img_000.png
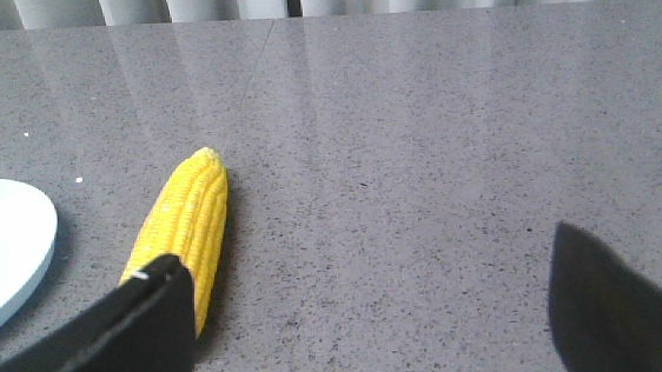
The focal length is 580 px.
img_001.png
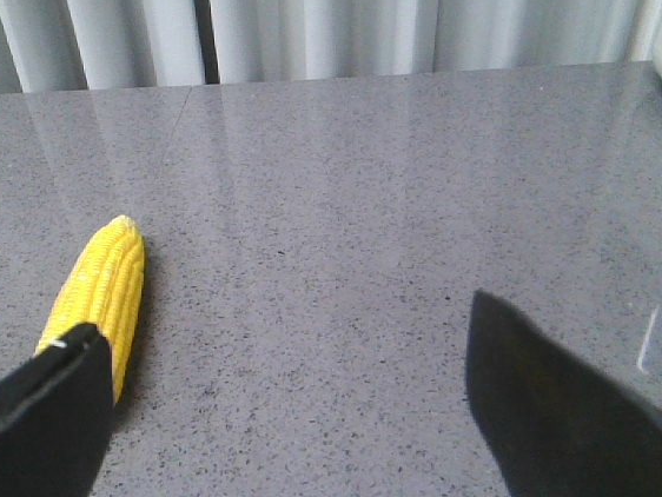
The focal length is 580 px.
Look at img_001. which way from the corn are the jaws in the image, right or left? right
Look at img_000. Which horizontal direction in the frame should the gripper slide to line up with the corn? left
